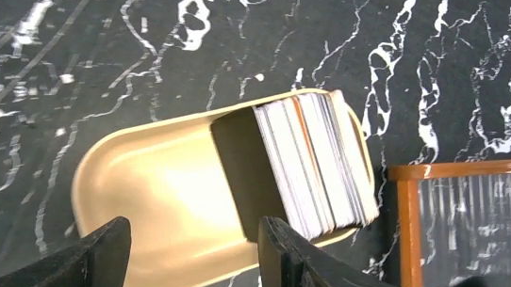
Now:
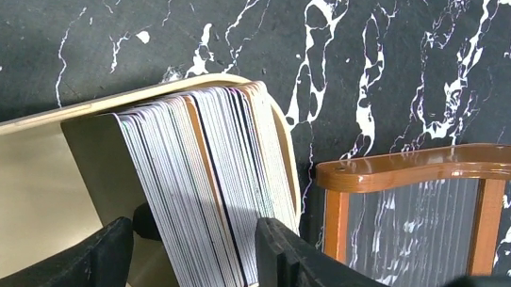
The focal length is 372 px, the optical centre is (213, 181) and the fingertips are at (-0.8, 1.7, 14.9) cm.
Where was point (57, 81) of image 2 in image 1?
[208, 103]
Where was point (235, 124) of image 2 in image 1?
[323, 115]
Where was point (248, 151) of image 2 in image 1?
[332, 133]
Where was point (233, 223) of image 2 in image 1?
[326, 184]
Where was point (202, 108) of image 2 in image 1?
[302, 103]
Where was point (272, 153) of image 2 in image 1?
[350, 136]
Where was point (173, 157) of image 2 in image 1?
[286, 133]
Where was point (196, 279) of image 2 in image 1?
[302, 219]
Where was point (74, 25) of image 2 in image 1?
[219, 71]
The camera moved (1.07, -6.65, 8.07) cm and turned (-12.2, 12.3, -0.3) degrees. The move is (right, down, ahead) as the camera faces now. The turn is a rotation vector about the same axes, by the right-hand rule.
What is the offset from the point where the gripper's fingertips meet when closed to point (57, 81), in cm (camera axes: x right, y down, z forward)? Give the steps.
Match in image 1: (208, 103)
Lens distortion: small
Without the rotation = (208, 103) rotated by (12.2, -12.3, 0.3) degrees = (124, 11)
Disparity in y = 11 - 81 = -70 px
Pixels from centre = 11 - 181 = -170 px
Depth = (focal length * move down - pixels from centre * move ahead) / disparity = (372 * (-6.65) - (-170) * 8.07) / (-70) = (-2473.8 - (-1371.9)) / (-70) = -1101.9 / (-70) = 15.7 cm
Right of the camera = (x - centre x) * depth / focal length = (57 - 213) * 15.7 / 372 = -6.6 cm
Down from the camera = (y - centre y) * depth / focal length = (81 - 181) * 15.7 / 372 = -4.2 cm
Offset = (right, down, depth) - fingertips = (-6.6, -4.2, 15.7) - (-0.8, 1.7, 14.9) = (-5.8, -5.9, 0.8) cm
If I closed now, would that point be between the fingertips? no
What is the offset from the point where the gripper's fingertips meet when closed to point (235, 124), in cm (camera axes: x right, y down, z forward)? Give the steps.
Match in image 1: (323, 115)
Lens distortion: small
Without the rotation = (323, 115) rotated by (12.2, -12.3, 0.3) degrees = (245, 33)
Disparity in y = 33 - 124 = -91 px
Pixels from centre = 33 - 181 = -148 px
Depth = (focal length * move down - pixels from centre * move ahead) / disparity = (372 * (-6.65) - (-148) * 8.07) / (-91) = (-2473.8 - (-1194.36)) / (-91) = -1279.44 / (-91) = 14.1 cm
Right of the camera = (x - centre x) * depth / focal length = (235 - 213) * 14.1 / 372 = 0.8 cm
Down from the camera = (y - centre y) * depth / focal length = (124 - 181) * 14.1 / 372 = -2.2 cm
Offset = (right, down, depth) - fingertips = (0.8, -2.2, 14.1) - (-0.8, 1.7, 14.9) = (1.6, -3.9, -0.8) cm
If I closed now, would that point be between the fingertips? no
